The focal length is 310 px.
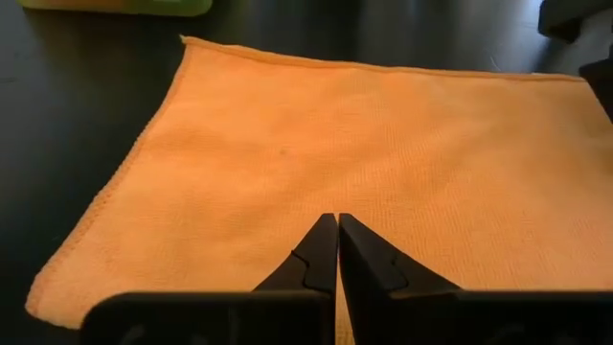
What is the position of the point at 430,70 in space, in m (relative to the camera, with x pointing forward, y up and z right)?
(0.234, 0.080, 0.092)

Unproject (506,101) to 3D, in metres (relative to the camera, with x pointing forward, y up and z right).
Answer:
(0.207, 0.050, 0.133)

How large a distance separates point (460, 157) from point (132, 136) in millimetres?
188

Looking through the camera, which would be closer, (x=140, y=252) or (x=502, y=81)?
(x=140, y=252)

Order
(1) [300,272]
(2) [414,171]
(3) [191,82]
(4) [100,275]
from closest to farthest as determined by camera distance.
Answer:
(1) [300,272]
(4) [100,275]
(2) [414,171]
(3) [191,82]

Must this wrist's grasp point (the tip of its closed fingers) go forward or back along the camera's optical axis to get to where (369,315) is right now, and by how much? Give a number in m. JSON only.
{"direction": "back", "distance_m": 0.039}

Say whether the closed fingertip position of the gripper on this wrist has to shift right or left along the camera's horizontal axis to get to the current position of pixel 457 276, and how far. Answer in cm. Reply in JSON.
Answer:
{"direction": "right", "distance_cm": 5.2}

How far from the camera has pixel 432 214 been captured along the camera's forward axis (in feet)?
0.485

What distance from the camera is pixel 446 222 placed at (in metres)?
0.145

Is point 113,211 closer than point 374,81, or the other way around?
point 113,211

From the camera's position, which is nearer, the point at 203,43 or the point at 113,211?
the point at 113,211

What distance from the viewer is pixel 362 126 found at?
19.2cm

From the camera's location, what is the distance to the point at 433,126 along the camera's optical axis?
0.617ft

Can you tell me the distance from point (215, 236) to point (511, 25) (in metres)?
0.331

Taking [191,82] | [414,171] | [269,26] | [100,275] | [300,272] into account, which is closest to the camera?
[300,272]

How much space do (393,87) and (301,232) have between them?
0.432ft

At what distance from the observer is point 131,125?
188mm

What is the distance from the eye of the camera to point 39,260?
0.133 metres

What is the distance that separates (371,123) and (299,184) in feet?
0.214

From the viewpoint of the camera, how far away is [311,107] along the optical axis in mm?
204

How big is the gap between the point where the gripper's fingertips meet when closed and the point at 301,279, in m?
0.049

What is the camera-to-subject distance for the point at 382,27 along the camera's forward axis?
28.0cm

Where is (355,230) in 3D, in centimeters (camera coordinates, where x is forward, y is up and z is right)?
(9.0, -1.6, 1.3)

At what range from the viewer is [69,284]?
127 mm

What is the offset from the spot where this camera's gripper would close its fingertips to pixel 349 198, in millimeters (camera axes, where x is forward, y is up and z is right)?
(45, 7, 10)

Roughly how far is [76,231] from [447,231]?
172 mm

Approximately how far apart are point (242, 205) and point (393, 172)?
0.261 ft
